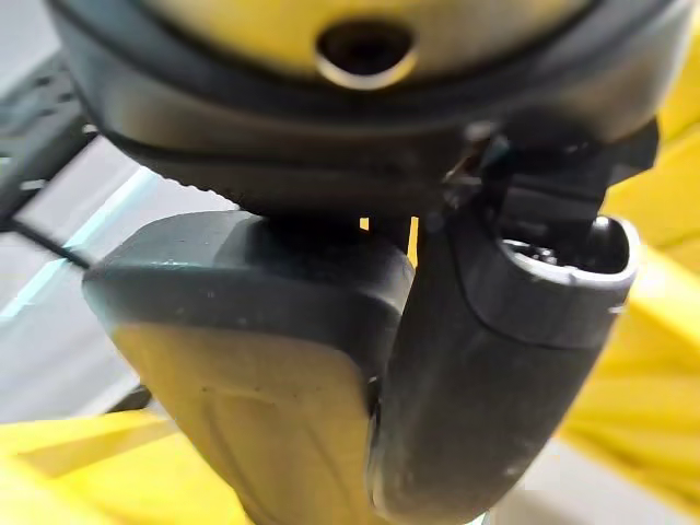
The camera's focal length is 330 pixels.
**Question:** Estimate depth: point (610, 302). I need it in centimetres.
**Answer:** 6.0 cm

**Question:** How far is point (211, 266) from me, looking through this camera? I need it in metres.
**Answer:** 0.079 m

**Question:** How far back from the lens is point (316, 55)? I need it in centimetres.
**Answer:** 4.6 cm

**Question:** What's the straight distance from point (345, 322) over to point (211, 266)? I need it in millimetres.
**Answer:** 35 mm

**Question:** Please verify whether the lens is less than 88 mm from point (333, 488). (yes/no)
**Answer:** No

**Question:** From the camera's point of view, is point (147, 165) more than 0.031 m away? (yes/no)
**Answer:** Yes

